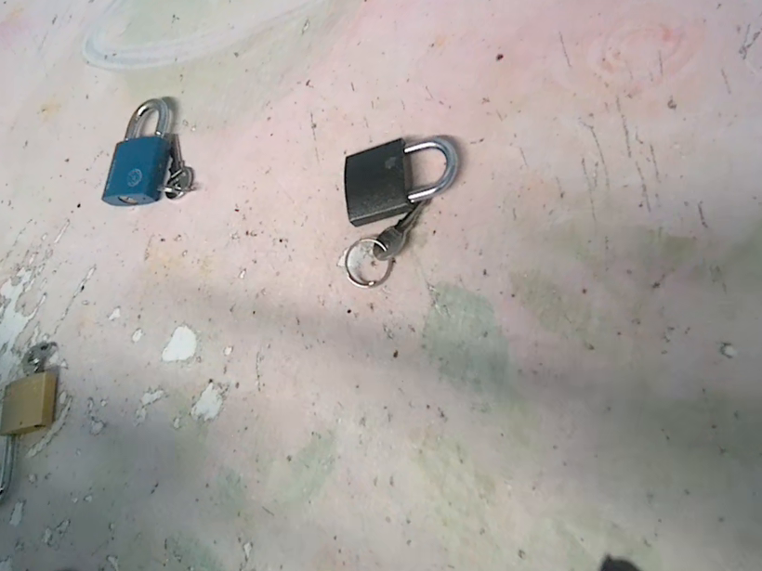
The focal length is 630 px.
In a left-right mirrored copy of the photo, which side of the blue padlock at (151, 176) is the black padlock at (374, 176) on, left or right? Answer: left
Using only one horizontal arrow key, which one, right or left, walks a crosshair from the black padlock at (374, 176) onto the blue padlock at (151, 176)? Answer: left
